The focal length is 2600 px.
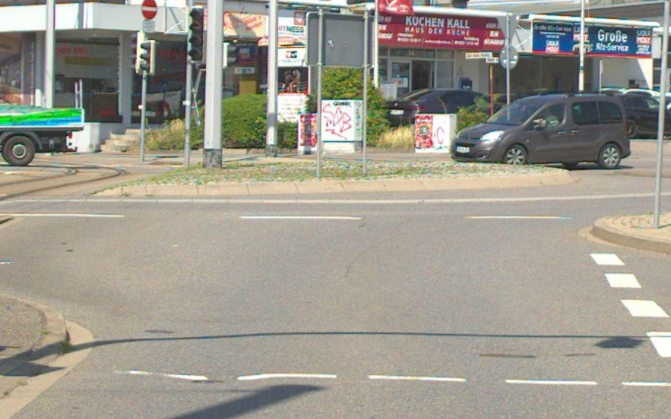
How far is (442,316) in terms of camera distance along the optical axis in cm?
1848

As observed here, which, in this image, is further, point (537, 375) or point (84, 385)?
point (537, 375)

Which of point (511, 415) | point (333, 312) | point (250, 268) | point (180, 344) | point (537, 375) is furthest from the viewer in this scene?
point (250, 268)

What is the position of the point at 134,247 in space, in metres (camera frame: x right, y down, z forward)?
(-1.99, 0.37, 25.92)

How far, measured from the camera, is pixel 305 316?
18.2 meters

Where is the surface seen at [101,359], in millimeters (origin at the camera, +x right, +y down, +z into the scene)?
(-1345, 856, 15043)

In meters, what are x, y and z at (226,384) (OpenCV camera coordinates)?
(-0.60, 0.94, 14.20)

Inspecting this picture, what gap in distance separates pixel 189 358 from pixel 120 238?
39.2 ft

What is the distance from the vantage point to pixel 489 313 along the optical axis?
62.4 ft

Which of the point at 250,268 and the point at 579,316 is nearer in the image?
the point at 579,316

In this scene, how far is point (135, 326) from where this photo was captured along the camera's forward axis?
56.2ft

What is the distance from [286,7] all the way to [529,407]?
64558 millimetres

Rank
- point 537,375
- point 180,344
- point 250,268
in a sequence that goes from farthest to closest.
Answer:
1. point 250,268
2. point 180,344
3. point 537,375

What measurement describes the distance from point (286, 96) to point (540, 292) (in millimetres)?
52107

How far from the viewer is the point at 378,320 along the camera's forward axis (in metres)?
18.0

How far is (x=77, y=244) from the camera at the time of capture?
25.9 m

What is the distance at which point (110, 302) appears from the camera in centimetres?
1920

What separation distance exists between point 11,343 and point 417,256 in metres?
10.3

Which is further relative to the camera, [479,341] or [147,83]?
[147,83]

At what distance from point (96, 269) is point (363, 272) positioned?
92.3 inches

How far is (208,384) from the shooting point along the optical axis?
555 inches

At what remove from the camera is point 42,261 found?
23676mm

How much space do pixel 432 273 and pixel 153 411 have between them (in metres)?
10.8
